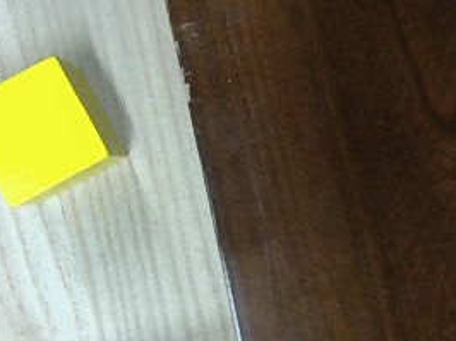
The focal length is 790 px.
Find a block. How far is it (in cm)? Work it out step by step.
Pixel: (38, 129)
Endpoints: (11, 77), (67, 181)
Apparent size = √((67 - 11)² + (181 - 77)²) = 118 px
Real size ≈ 5.0 cm
Depth = focal length × real size / apparent size = 790 × 5.0 / 118 = 33.5 cm
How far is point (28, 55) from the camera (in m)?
0.387
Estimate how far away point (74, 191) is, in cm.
39.2
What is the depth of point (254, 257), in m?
0.311
